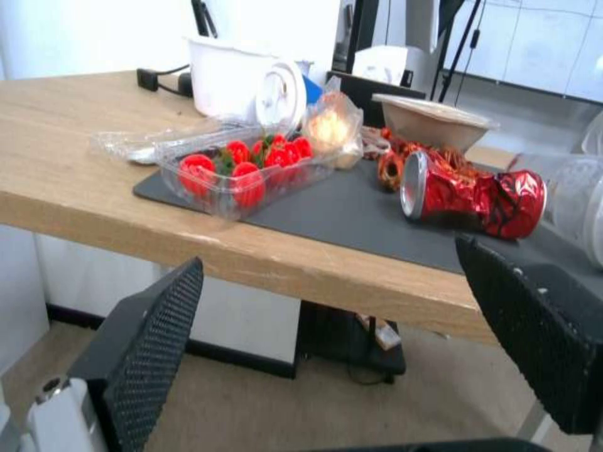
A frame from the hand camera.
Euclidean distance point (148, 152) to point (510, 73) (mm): 2735
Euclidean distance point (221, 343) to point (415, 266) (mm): 950
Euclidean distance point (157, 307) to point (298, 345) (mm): 1062
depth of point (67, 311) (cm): 107.9
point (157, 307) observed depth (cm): 8.4
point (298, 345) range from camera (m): 1.105
